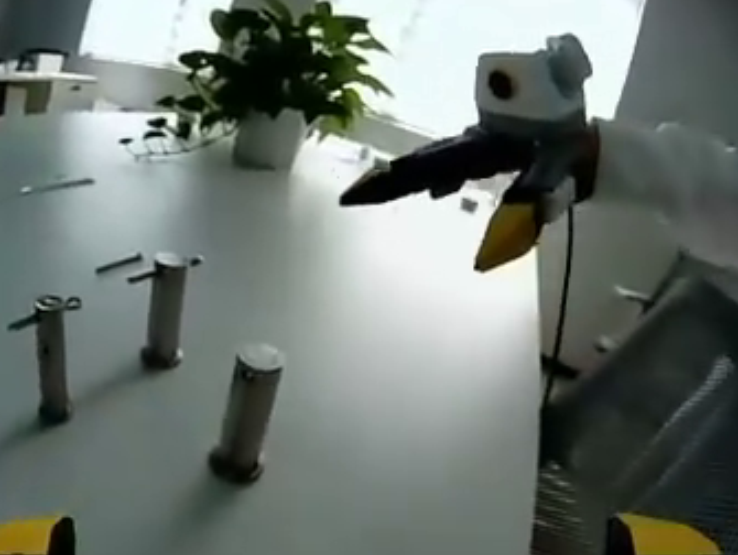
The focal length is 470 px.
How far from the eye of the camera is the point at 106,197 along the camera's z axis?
48.4cm

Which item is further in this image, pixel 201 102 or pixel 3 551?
pixel 201 102

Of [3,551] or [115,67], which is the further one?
[115,67]

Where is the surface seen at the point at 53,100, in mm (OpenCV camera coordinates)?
(-2066, -1260, 2465)

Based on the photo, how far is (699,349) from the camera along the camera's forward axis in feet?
0.86

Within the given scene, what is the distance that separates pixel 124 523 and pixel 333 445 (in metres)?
0.12

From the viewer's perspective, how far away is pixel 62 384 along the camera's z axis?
17.8 cm

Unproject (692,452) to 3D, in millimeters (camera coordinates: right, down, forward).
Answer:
(205, 101, 225)

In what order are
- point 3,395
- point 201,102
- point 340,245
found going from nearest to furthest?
point 3,395 < point 340,245 < point 201,102

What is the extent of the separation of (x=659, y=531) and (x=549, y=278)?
8.180 ft

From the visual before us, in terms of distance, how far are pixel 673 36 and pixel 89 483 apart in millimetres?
2809

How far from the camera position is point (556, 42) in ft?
0.93

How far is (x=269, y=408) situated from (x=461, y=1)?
8.921 feet

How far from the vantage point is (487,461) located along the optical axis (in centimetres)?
27.0

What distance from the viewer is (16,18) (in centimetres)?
349.0

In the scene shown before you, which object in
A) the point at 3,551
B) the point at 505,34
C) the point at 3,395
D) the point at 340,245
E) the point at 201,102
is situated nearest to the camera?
the point at 3,551

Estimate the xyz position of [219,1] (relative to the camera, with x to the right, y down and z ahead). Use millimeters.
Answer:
(-1018, -2020, 2824)

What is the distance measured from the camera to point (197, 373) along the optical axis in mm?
257

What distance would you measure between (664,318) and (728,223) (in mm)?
106

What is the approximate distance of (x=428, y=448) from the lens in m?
0.26

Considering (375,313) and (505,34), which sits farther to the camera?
(505,34)

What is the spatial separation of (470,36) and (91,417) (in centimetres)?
265.5

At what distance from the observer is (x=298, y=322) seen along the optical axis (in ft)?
1.17
